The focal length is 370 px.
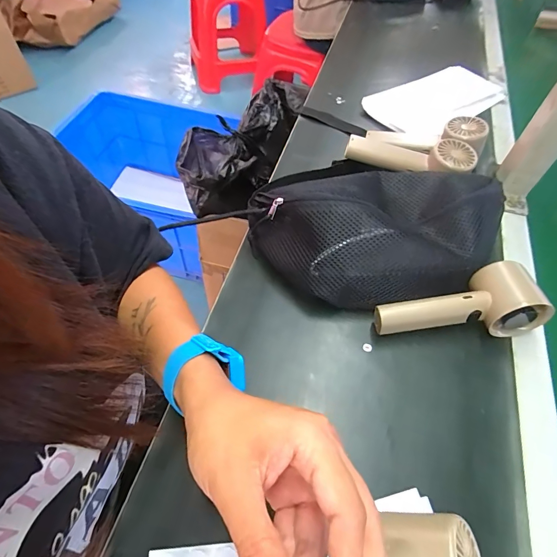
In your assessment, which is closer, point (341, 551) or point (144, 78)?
point (341, 551)

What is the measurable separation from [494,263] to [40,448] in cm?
39.7

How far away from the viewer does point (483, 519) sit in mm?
280

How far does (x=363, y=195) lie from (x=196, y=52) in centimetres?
182.5

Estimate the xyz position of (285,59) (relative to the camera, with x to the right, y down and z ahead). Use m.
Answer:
(0.027, -0.798, 1.333)

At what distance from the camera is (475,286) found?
36.4cm

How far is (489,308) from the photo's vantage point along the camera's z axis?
352 millimetres

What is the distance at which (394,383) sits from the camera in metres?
0.349

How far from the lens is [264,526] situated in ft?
0.527

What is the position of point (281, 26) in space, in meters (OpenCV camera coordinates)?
(0.011, -0.890, 1.290)

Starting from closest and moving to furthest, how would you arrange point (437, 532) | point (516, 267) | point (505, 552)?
point (437, 532), point (505, 552), point (516, 267)

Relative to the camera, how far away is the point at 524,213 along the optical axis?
47.6cm

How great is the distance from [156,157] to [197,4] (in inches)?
33.92

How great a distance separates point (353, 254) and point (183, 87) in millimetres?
1871

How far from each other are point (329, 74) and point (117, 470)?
0.898 metres

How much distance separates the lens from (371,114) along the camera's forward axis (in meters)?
0.611

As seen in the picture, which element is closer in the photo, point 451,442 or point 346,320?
point 451,442

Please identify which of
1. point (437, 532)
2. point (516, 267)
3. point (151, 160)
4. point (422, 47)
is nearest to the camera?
point (437, 532)

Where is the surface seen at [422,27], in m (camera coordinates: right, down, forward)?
(0.323, -0.563, 0.819)

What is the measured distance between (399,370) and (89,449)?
26.8 centimetres

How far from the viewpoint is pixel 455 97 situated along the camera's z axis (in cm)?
61.5

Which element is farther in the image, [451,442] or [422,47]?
[422,47]

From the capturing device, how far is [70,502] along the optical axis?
22.1 centimetres
